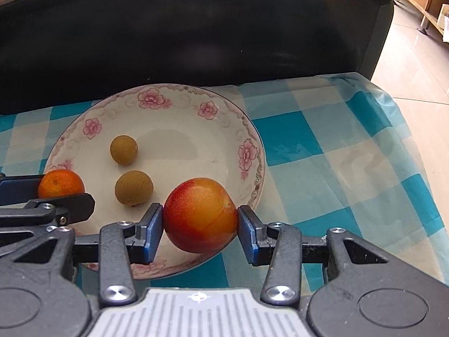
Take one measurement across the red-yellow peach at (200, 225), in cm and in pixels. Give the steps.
Physical size ≈ 3.8 cm
Edge pixels: (200, 177), (200, 253)
Size in the image = 253 - 177 = 76 px
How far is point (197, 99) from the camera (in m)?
0.261
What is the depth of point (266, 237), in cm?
10.0
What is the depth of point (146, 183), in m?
0.209
